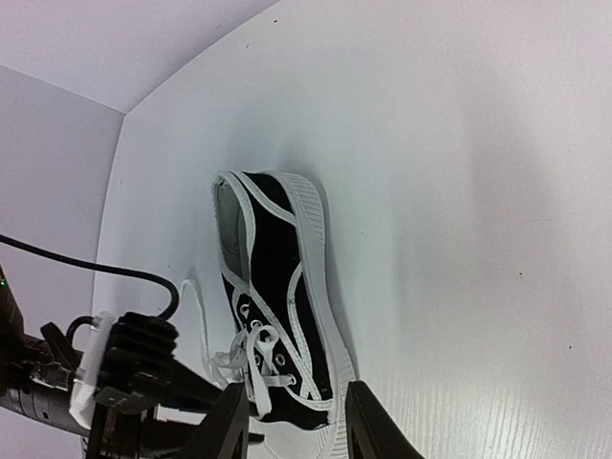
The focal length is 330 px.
What distance separates the surface at (352, 219) from the camera?
Answer:
259 millimetres
What distance separates the surface at (275, 261) from the camera?
Answer:
217 millimetres
What distance separates the surface at (198, 83) from the camera?
Answer:
477 millimetres
What distance separates the surface at (245, 251) from the camera?
Answer:
238 millimetres
What distance separates the surface at (478, 312) from the camera?
Answer:
186 millimetres
